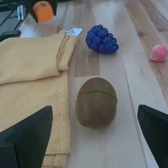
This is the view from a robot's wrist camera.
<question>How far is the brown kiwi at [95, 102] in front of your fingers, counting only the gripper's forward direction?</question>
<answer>2.3 in.</answer>
